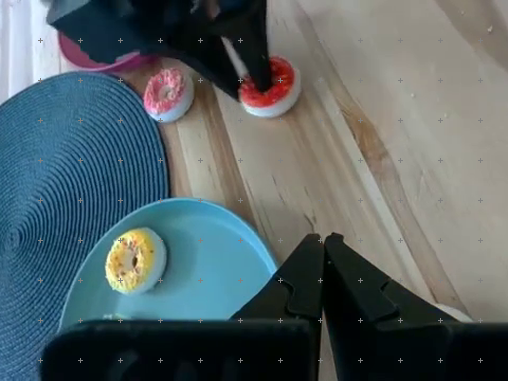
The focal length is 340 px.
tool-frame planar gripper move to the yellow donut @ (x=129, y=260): Left by 5.2 inches; down by 3.0 inches
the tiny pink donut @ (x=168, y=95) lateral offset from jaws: Left by 4.7 inches
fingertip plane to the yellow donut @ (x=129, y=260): 4.7 inches
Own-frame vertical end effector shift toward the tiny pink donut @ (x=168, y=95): Up
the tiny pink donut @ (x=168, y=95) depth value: 11.6 inches
